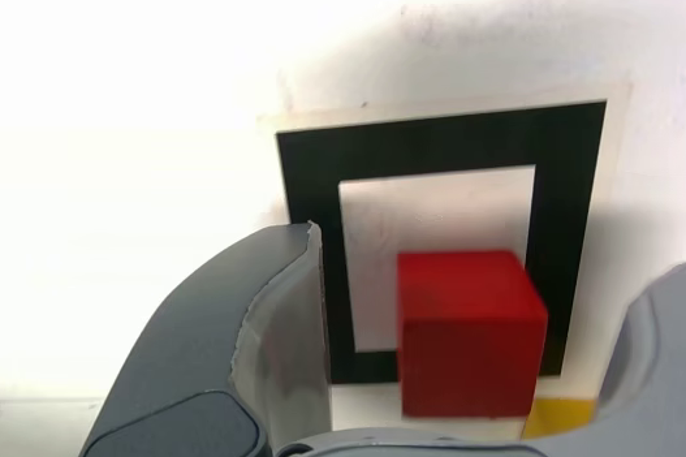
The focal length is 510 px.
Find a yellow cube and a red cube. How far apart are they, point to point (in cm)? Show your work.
Yellow cube: pixel (560, 417), depth ≈ 20.4 cm
Red cube: pixel (470, 331), depth ≈ 14.3 cm
Offset in the image plane ≈ 6.9 cm
Depth offset = 20.4 - 14.3 = 6.1 cm
Total distance = √(offset in the image plane² + depth offset²) = √(6.9² + 6.1²) = 9.2 cm
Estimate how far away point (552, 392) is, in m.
0.203
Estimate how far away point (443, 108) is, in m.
0.150
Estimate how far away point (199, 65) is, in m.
0.149
